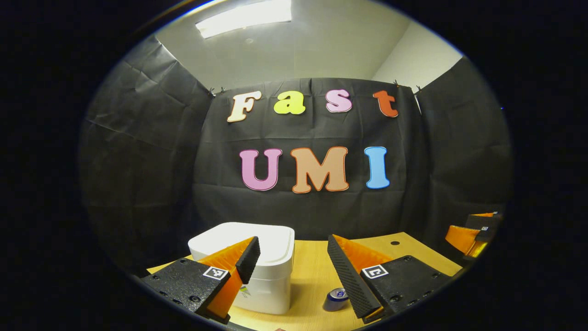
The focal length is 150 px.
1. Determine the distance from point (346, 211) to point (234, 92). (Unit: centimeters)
134.4 cm
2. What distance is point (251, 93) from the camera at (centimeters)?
99.3 cm
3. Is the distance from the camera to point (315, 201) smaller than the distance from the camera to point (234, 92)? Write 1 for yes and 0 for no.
1
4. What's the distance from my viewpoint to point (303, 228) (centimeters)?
80.7 cm
